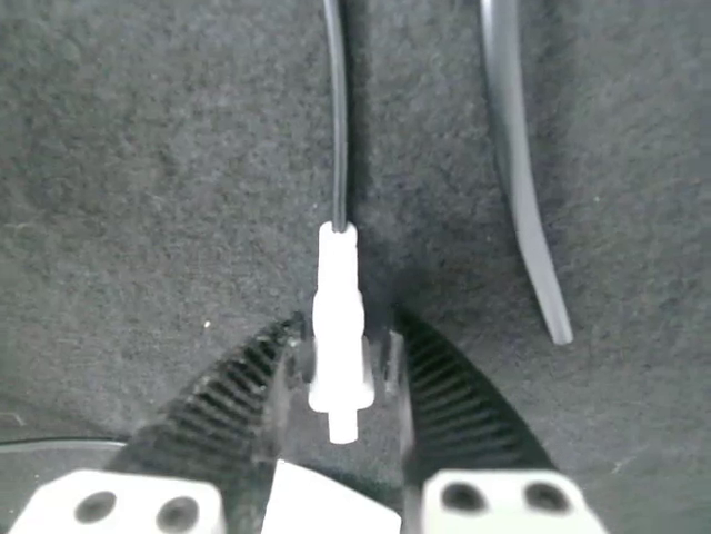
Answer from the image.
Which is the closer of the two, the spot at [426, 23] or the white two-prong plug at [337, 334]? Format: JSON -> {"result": "spot at [426, 23]"}
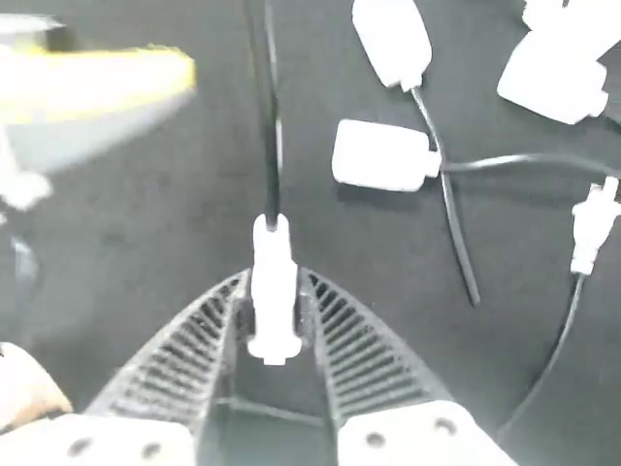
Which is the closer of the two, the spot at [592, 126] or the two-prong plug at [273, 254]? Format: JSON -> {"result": "two-prong plug at [273, 254]"}
